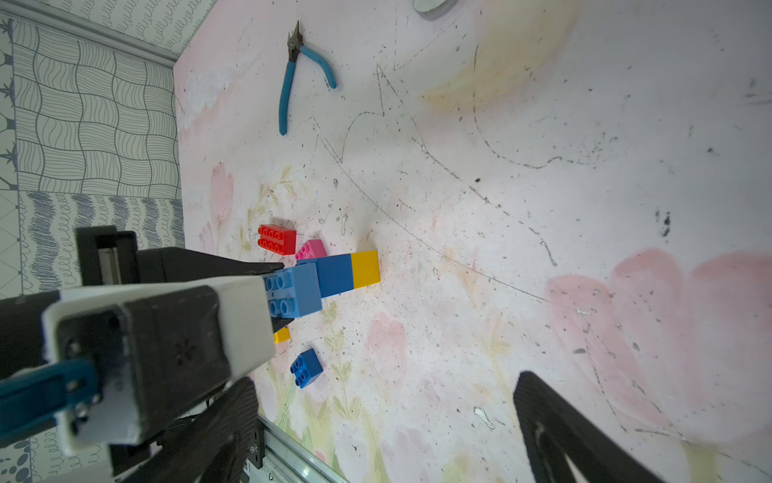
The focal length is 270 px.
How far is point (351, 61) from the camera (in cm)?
29.5
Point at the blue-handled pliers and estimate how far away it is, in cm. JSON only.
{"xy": [296, 46], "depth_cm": 34.0}
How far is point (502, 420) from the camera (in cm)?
21.0
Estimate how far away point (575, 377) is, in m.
0.18
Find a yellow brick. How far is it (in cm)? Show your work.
Location: (366, 270)
Edge pixels: (363, 252), (367, 285)
Apparent size = √((367 − 363)² + (285 − 252)²) = 33 px
Physical size ≈ 3.0 cm
Distance from the camera = focal length × physical size / apparent size = 270 × 3.0 / 33 = 24.5 cm
